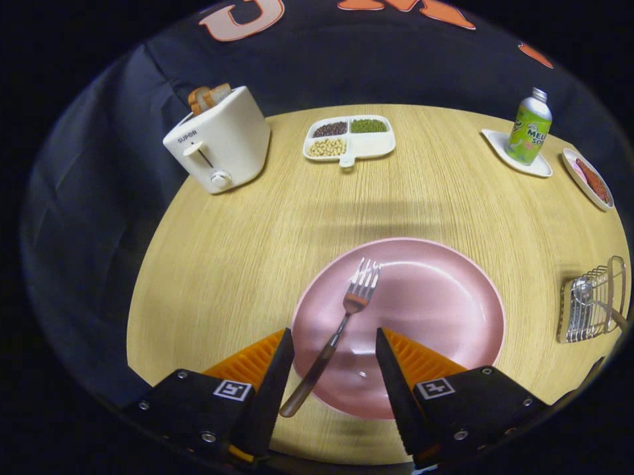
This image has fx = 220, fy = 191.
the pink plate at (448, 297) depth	18 centimeters.
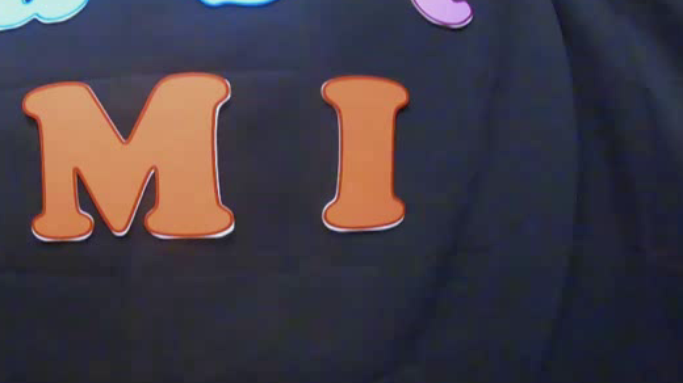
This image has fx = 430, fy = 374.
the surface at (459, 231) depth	83 centimeters.
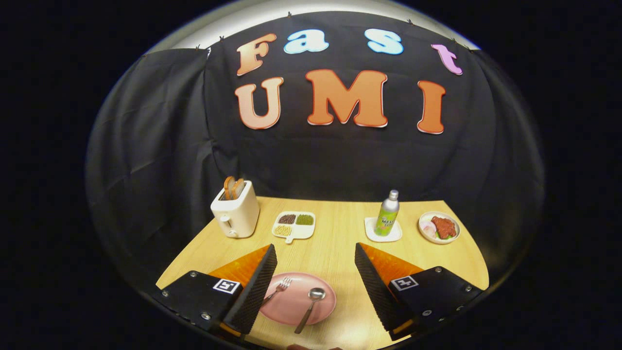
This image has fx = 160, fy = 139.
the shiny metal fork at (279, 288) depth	33 centimeters.
